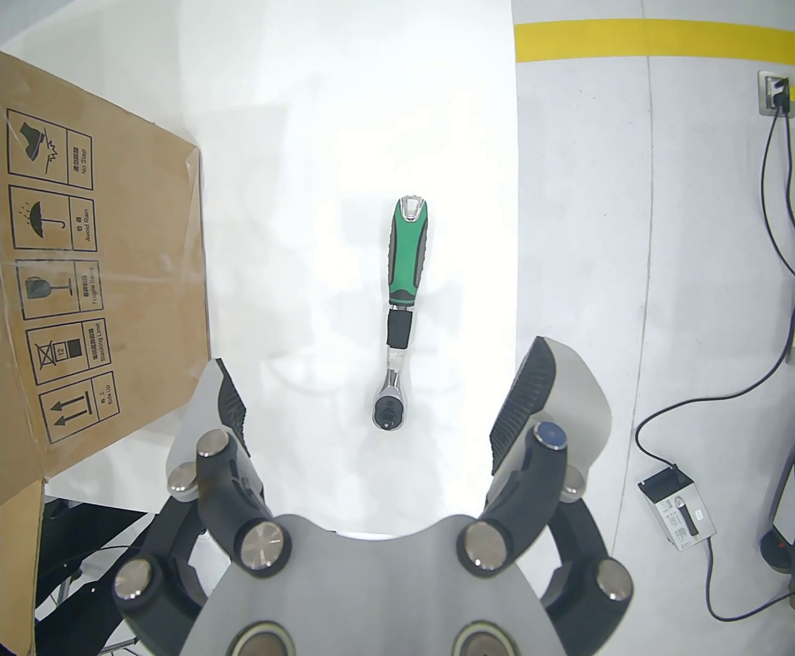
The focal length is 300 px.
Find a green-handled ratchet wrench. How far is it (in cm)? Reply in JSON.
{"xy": [410, 219], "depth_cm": 22.9}
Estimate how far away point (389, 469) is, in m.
0.310
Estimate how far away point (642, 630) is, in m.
1.027
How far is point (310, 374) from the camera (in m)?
0.301
